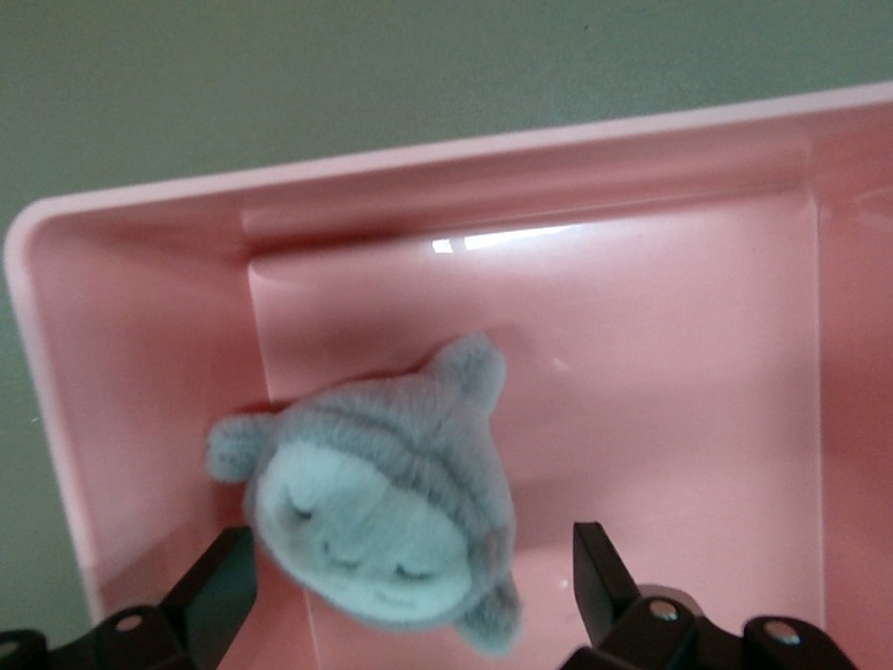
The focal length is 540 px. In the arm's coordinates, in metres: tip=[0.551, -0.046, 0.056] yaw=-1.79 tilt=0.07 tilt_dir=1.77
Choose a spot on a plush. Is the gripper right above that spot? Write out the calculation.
Plush: pixel (378, 518)
Going straight down, the gripper lands at: (413, 533)
Offset right in the picture ≈ -0.007 m
Offset up in the picture ≈ 0.014 m
Picture right, in the arm's axes = (cos(yaw), sin(yaw)) = (cos(-1.79), sin(-1.79)) = (-0.217, -0.976)
Picture up, in the arm's axes = (-sin(yaw), cos(yaw)) = (0.976, -0.217)
Move = offset right × picture right + offset up × picture up = -0.007 × (-0.217, -0.976) + 0.014 × (0.976, -0.217) = (0.015, 0.004) m
Goal = tip + move = (0.551, -0.046) + (0.015, 0.004) = (0.566, -0.042) m
Length of the move = √(0.015² + 0.004²) = 0.016 m
Lined up (within 0.02 m)? 0.016 < 0.02, so yes
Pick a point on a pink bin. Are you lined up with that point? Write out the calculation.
Pink bin: pixel (420, 155)
Going straight down, the gripper lands at: (413, 533)
Offset right in the picture ≈ 0.009 m
Offset up in the picture ≈ 0.103 m
Picture right, in the arm's axes = (cos(yaw), sin(yaw)) = (cos(-1.79), sin(-1.79)) = (-0.217, -0.976)
Picture up, in the arm's axes = (-sin(yaw), cos(yaw)) = (0.976, -0.217)
Move = offset right × picture right + offset up × picture up = 0.009 × (-0.217, -0.976) + 0.103 × (0.976, -0.217) = (0.099, -0.031) m
Goal = tip + move = (0.551, -0.046) + (0.099, -0.031) = (0.650, -0.077) m
Length of the move = √(0.099² + (-0.031)²) = 0.104 m
Lined up (within 0.02 m)? 0.104 ≥ 0.02, so no
